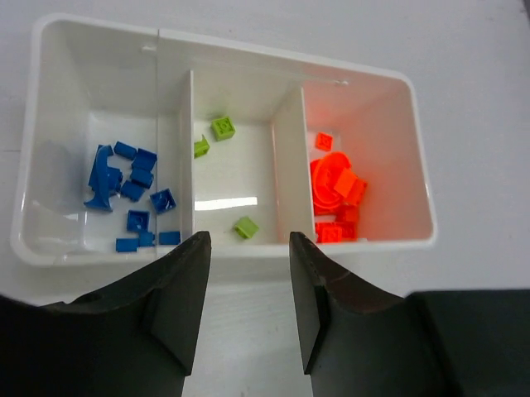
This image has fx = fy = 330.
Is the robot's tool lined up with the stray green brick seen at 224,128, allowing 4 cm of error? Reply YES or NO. NO.
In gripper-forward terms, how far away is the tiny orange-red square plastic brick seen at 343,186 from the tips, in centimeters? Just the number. 10.9
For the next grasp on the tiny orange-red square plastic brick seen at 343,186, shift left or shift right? right
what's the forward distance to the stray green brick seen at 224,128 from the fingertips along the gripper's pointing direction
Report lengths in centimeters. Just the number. 15.0
